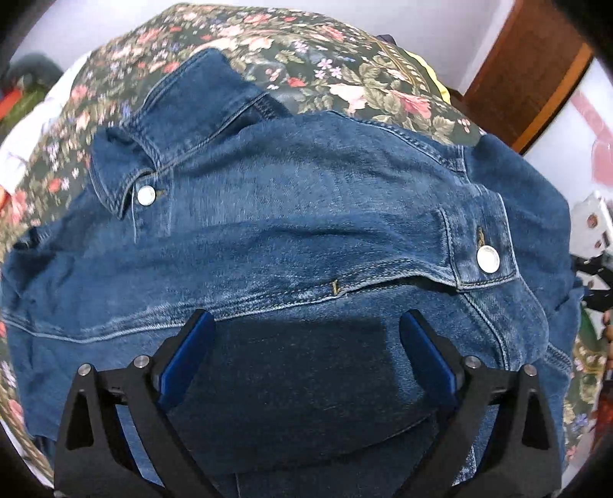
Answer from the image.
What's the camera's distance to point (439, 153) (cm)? ~16.2cm
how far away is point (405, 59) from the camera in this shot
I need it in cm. ~30.7cm
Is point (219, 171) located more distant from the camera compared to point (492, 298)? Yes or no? Yes
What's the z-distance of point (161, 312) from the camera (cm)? ~12.1cm
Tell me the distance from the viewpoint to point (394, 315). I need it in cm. ~10.9cm
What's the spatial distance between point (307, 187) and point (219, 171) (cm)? ~7.2cm
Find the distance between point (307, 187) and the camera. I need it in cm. ~15.2cm
